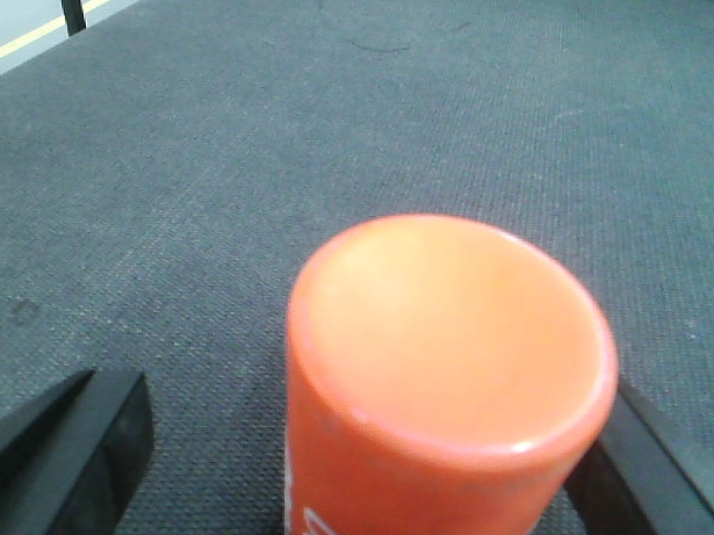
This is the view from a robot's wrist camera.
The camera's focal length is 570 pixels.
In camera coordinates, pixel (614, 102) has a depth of 0.288 meters.
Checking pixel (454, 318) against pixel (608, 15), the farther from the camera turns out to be pixel (608, 15).
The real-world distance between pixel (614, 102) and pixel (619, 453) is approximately 0.251 meters.
